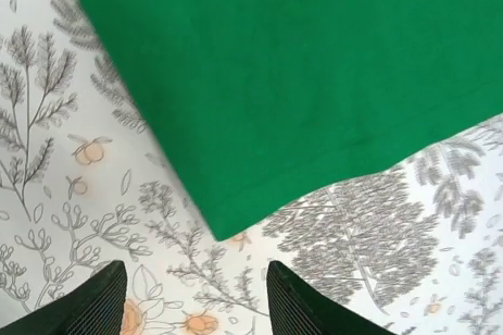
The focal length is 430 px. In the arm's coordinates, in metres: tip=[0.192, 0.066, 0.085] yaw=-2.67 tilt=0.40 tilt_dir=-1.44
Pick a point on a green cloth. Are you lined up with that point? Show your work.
Green cloth: pixel (287, 72)
Going straight down, the gripper lands at: (175, 179)
Offset right in the image ≈ 0.053 m
Offset up in the image ≈ 0.051 m
Image right, in the arm's axes = (cos(yaw), sin(yaw)) = (cos(-2.67), sin(-2.67)) = (-0.891, -0.454)
Image up, in the arm's axes = (-sin(yaw), cos(yaw)) = (0.454, -0.891)
Move = offset right · image right + offset up · image up = 0.053 · (-0.891, -0.454) + 0.051 · (0.454, -0.891) = (-0.024, -0.070) m
Goal = tip + move = (0.192, 0.066) + (-0.024, -0.070) = (0.168, -0.004) m
Distance to move = √((-0.024)² + (-0.070)²) = 0.074 m
Lined up (within 0.02 m)? 0.074 ≥ 0.02, so no
